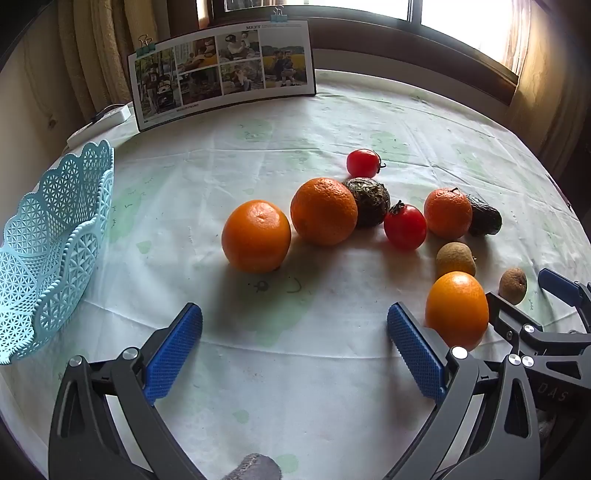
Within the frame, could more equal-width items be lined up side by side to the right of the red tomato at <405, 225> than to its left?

no

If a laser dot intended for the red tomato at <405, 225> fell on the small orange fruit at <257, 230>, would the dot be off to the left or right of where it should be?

left

